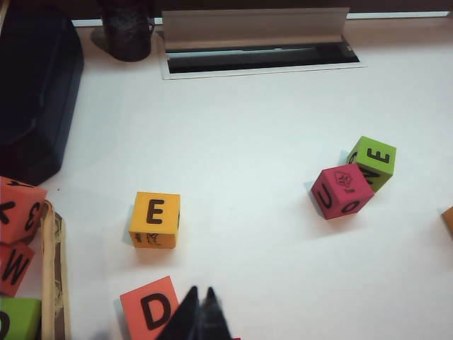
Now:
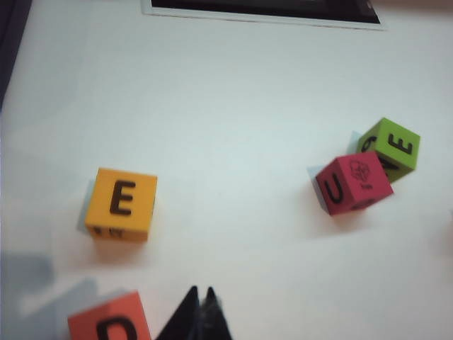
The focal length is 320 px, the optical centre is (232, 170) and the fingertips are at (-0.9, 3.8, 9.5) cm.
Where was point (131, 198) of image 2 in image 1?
[162, 211]
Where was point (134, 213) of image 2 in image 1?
[164, 221]
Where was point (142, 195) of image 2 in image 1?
[169, 208]
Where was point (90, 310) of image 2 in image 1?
[135, 289]
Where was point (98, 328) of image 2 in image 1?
[141, 302]
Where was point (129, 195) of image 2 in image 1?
[159, 209]
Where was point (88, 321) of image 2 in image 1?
[134, 297]
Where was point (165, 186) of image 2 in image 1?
[187, 204]
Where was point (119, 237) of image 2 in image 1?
[154, 243]
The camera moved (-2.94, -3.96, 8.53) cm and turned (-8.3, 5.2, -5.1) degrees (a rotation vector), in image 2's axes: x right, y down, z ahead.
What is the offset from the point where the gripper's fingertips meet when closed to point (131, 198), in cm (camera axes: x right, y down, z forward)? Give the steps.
Same point in image 1: (162, 211)
Lens distortion: small
Corrected for the turn = (162, 211) rotated by (8.3, -5.2, 5.1) degrees = (130, 157)
Parallax in y = 157 − 198 = -41 px
Pixels from centre = 157 − 170 = -13 px
Depth = (focal length × move down − pixels from centre × move ahead) ÷ parallax = (320 × (-3.96) − (-13) × 8.53) ÷ (-41) = (-1267.2 − (-110.89)) ÷ (-41) = -1156.31 ÷ (-41) = 28.2 cm
Right of the camera = (x − centre x) × depth ÷ focal length = (131 − 232) × 28.2 ÷ 320 = -8.9 cm
Down from the camera = (y − centre y) × depth ÷ focal length = (198 − 170) × 28.2 ÷ 320 = 2.5 cm
From the fingertips = (right, down, depth) − fingertips = (-8.9, 2.5, 28.2) − (-0.9, 3.8, 9.5) = (-8.0, -1.3, 18.7) cm
Between the fingers? no
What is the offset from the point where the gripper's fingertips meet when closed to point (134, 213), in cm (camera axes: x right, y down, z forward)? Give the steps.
Same point in image 1: (164, 221)
Lens distortion: small
Corrected for the turn = (164, 221) rotated by (8.3, -5.2, 5.1) degrees = (132, 167)
Parallax in y = 167 − 213 = -46 px
Pixels from centre = 167 − 170 = -3 px
Depth = (focal length × move down − pixels from centre × move ahead) ÷ parallax = (320 × (-3.96) − (-3) × 8.53) ÷ (-46) = (-1267.2 − (-25.59)) ÷ (-46) = -1241.61 ÷ (-46) = 27.0 cm
Right of the camera = (x − centre x) × depth ÷ focal length = (134 − 232) × 27.0 ÷ 320 = -8.3 cm
Down from the camera = (y − centre y) × depth ÷ focal length = (213 − 170) × 27.0 ÷ 320 = 3.6 cm
From the fingertips = (right, down, depth) − fingertips = (-8.3, 3.6, 27.0) − (-0.9, 3.8, 9.5) = (-7.4, -0.2, 17.5) cm
Between the fingers? no
